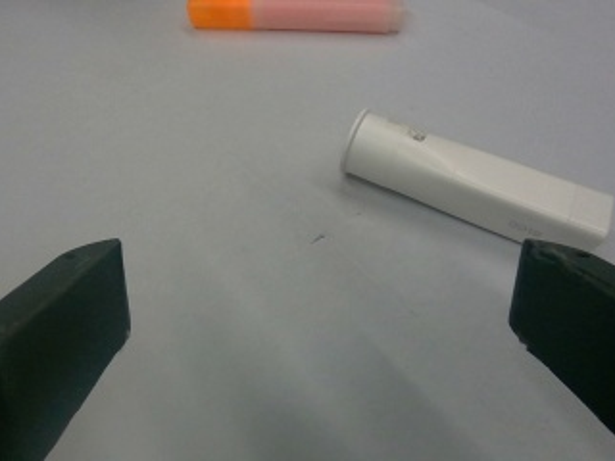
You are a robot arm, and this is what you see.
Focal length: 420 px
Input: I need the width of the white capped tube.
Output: about 24 millimeters
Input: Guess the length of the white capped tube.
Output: about 87 millimeters
